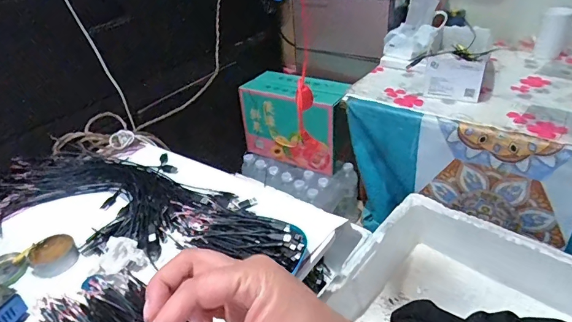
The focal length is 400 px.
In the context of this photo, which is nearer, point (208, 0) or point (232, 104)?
point (208, 0)

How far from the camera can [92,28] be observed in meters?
0.897

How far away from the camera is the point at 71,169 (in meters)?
0.793

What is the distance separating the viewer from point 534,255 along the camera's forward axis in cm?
76.0

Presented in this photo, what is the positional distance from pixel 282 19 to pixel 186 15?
0.341m

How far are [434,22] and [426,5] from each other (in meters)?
0.128

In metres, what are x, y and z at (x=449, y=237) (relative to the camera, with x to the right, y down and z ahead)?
(0.370, 0.173, 0.896)

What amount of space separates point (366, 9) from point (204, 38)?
0.431 m

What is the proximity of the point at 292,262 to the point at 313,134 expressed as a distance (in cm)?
67.3

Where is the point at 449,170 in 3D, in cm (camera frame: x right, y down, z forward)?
(36.7, 2.1, 88.8)

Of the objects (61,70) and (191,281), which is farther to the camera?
(61,70)

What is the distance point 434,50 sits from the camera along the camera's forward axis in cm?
96.9

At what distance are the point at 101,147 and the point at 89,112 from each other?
83 millimetres

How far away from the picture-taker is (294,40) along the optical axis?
1245 millimetres

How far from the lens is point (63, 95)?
0.818 metres

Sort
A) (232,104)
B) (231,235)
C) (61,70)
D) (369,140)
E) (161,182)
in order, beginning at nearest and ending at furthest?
(231,235), (161,182), (61,70), (369,140), (232,104)

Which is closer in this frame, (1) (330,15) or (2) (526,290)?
(2) (526,290)

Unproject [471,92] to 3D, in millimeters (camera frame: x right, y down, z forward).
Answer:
(416, -154, 889)

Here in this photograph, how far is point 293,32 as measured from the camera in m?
1.228

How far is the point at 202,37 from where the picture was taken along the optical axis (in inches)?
40.56

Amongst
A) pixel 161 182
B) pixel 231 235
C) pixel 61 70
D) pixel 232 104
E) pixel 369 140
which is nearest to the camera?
pixel 231 235

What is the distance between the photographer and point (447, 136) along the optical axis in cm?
84.5

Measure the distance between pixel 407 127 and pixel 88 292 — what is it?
698mm
